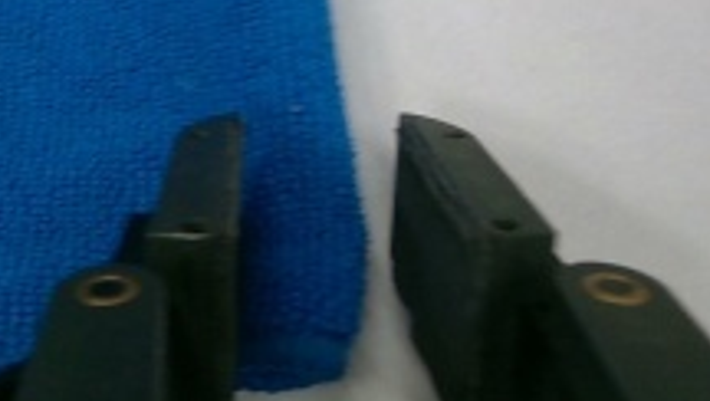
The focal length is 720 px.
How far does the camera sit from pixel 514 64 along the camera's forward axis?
0.13 metres

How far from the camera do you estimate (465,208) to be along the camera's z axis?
76mm

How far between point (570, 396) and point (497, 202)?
2.0cm

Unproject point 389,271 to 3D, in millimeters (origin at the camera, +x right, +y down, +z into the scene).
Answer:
(4, 9, 98)

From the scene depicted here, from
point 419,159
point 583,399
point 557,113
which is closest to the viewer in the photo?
point 583,399

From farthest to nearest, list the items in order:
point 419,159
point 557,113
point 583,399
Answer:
point 557,113, point 419,159, point 583,399

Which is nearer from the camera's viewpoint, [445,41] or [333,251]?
[333,251]

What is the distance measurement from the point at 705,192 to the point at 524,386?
57mm

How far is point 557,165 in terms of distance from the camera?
0.12m

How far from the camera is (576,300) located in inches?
2.72

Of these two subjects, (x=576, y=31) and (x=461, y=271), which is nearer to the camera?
(x=461, y=271)

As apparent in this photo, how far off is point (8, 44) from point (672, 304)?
0.344 feet

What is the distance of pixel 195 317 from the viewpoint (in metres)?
0.07

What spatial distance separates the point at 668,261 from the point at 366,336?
4.9 cm

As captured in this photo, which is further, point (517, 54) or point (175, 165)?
point (517, 54)

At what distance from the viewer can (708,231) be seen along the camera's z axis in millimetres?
115

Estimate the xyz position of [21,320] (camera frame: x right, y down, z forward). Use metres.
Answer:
(-0.044, 0.016, 0.091)

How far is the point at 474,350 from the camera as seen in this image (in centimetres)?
7.6

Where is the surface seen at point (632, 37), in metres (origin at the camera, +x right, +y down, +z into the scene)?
(0.047, -0.028, 0.127)

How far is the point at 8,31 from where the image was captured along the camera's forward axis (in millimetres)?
116

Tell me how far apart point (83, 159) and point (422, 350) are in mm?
55

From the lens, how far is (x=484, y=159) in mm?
86

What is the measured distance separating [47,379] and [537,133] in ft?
0.30
